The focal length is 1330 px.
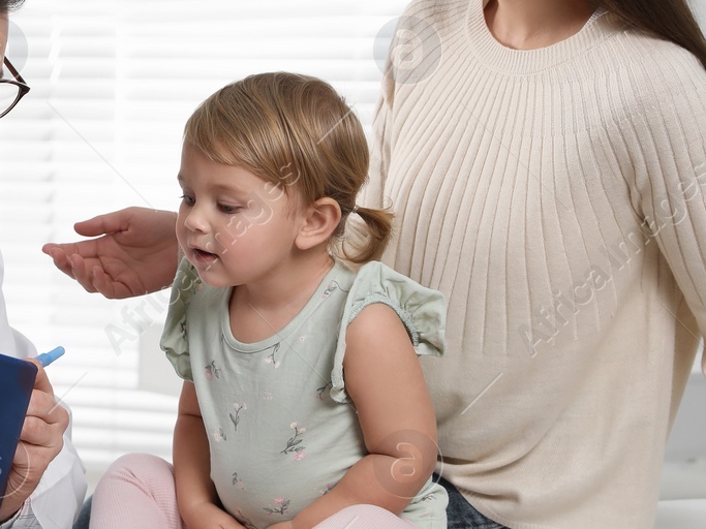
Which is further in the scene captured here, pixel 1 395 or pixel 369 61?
pixel 369 61

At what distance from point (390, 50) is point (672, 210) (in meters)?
0.46

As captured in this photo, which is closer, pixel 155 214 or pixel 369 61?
pixel 155 214

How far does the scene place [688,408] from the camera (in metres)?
2.52

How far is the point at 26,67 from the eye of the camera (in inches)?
127

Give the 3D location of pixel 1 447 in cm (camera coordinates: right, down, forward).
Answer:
(-29, 15, 109)

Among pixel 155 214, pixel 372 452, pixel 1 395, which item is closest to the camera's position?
pixel 1 395

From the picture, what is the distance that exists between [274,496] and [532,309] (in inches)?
13.9

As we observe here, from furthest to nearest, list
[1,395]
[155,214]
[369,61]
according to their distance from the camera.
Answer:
[369,61], [155,214], [1,395]

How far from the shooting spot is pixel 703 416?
254 centimetres

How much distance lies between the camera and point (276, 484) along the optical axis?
1367mm

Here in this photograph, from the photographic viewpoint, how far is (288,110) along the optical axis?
53.2 inches

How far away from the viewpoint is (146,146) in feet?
10.6

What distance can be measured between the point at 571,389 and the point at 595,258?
0.15 meters

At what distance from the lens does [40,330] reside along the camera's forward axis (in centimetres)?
333

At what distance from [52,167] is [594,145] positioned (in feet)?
6.97

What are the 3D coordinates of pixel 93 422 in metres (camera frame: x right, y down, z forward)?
(-0.65, 0.40, 3.29)

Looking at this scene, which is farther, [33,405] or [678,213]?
[678,213]

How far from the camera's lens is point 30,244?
3.31m

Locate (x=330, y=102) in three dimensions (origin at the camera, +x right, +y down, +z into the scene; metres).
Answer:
(-0.02, -0.17, 1.40)

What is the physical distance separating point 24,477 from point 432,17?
81 centimetres

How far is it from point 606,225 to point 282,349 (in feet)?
1.24

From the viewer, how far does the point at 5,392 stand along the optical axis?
105 cm
